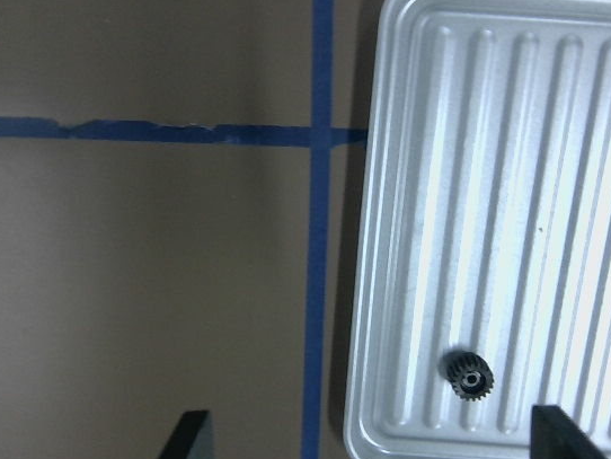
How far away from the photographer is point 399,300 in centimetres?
27.1

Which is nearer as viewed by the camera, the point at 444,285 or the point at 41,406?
the point at 444,285

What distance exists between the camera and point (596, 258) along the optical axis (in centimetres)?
25.8

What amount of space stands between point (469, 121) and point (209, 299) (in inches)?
6.30

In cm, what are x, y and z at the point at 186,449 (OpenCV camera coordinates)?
(-2.8, 5.2, 12.4)

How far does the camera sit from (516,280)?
264 millimetres

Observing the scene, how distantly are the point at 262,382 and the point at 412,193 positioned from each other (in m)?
0.13

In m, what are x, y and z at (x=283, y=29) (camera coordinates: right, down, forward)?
(-0.010, -0.094, 0.248)

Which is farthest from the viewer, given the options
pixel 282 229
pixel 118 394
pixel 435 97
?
pixel 118 394

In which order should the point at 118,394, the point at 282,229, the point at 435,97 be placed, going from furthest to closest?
the point at 118,394 → the point at 282,229 → the point at 435,97

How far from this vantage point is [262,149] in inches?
10.25

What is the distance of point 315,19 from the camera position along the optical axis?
0.24 m

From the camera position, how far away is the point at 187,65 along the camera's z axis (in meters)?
0.26

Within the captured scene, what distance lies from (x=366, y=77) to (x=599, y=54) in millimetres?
108

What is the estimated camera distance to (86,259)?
28.0 centimetres

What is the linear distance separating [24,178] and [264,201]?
4.84 inches

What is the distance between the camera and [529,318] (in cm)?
26.8

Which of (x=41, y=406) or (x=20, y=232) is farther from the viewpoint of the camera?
(x=41, y=406)

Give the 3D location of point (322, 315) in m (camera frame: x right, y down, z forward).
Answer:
(0.009, 0.045, 0.277)

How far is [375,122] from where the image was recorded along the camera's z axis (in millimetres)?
240

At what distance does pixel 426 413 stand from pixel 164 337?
148 millimetres

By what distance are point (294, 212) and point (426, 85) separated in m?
0.09
